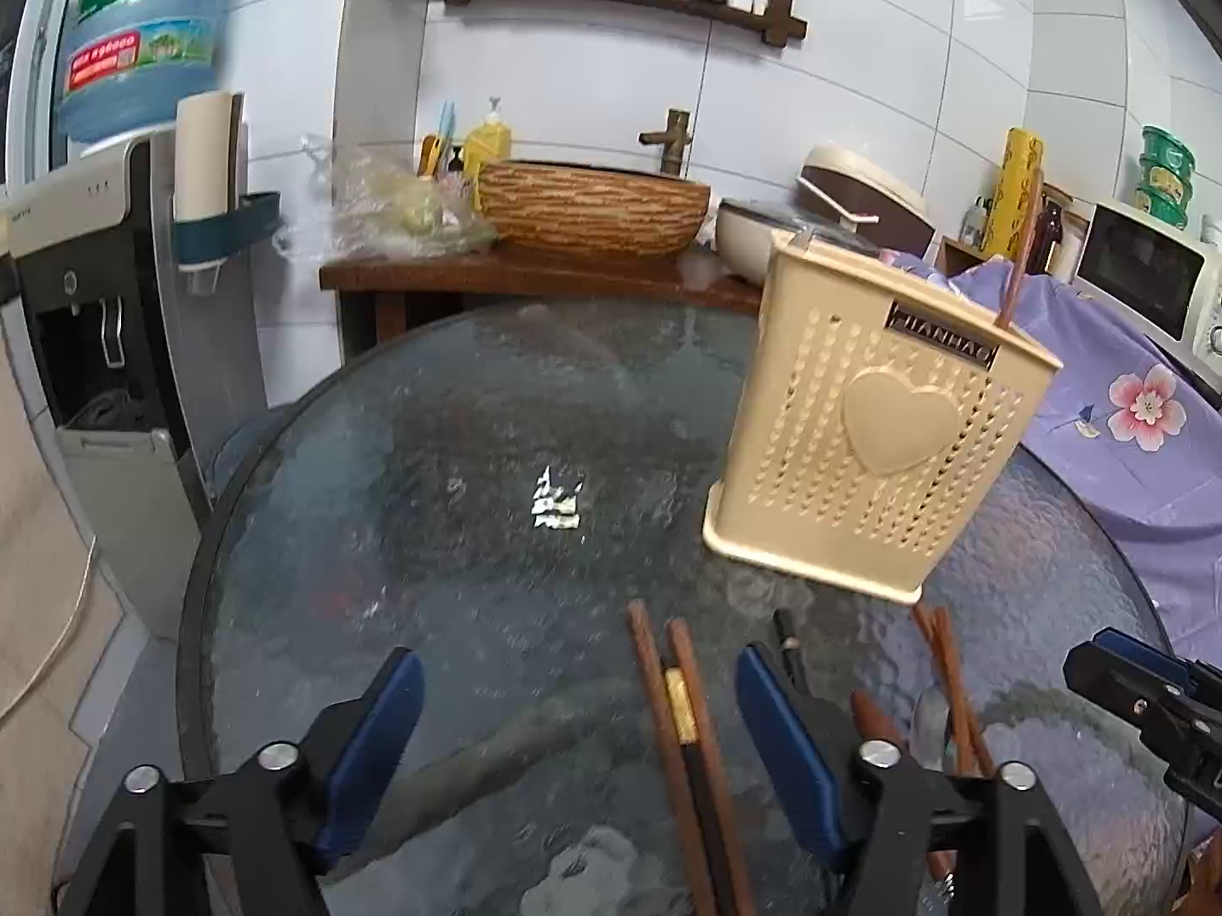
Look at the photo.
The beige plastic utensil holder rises 156 mm from the table.
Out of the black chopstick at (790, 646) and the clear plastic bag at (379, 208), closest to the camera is the black chopstick.
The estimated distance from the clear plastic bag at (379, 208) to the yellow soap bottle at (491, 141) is 367 mm.
